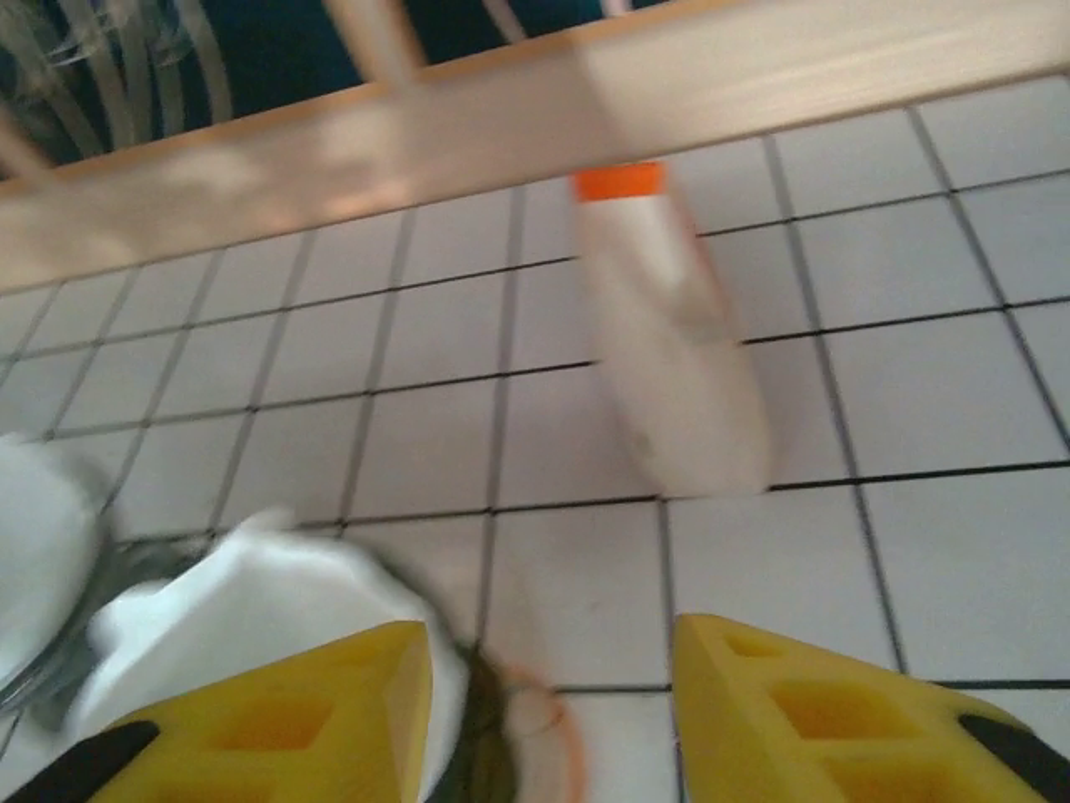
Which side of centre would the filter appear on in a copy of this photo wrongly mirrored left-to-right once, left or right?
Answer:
Right
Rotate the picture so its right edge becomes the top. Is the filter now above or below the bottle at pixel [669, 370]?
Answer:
Below
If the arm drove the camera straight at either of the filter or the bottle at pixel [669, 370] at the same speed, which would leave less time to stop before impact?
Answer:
The filter
